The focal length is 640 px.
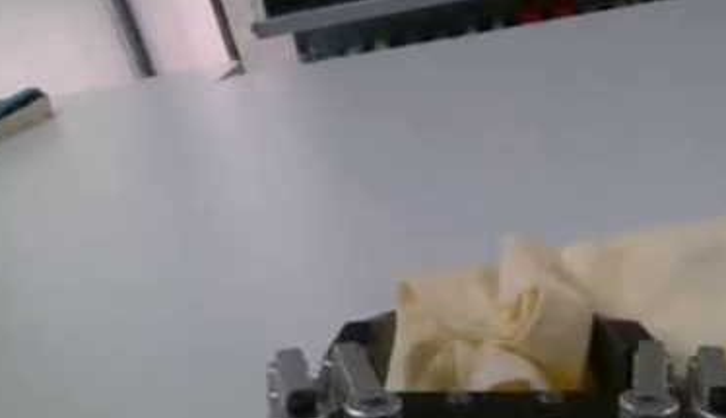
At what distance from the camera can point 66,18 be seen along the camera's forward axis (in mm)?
2248

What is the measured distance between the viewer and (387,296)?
1.027ft

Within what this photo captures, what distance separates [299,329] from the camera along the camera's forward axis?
31.0 cm

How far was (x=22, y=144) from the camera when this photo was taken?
0.706 meters

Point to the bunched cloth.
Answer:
(501, 321)

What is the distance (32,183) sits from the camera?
590 millimetres

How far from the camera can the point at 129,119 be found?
2.236ft

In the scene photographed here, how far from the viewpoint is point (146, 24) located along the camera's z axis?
2.272 m

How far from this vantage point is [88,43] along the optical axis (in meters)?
2.287
